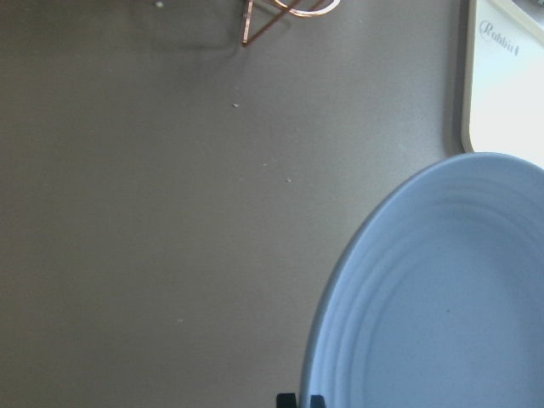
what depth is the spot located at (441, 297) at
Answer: 19.8 cm
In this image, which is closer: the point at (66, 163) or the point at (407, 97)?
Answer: the point at (66, 163)
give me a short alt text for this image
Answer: a blue round dish on a dark grey surface, with a white item and a copper wire object partly in view.
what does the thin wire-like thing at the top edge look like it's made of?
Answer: copper-coloured metal wire
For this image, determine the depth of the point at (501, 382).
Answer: 21.0 cm
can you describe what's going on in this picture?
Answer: a large light blue round dish with ridged rings inside fills the lower right of a plain grey-brown surface. at the top there's part of a coppery wire object, and a white item with lettering sits in the upper right corner. small specks are scattered over the otherwise bare surface.
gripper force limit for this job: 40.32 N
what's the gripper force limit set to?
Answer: 40.32 N
